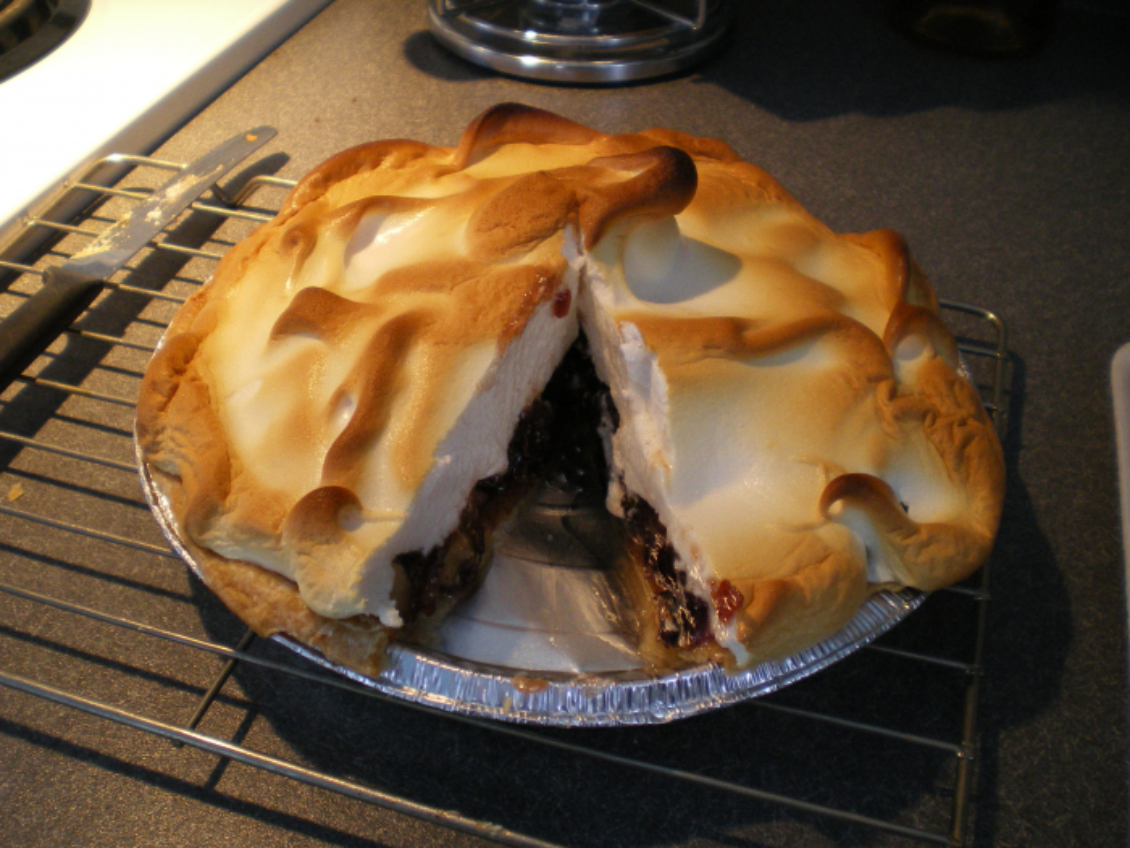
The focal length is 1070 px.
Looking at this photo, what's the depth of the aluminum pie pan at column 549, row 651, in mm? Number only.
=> 297
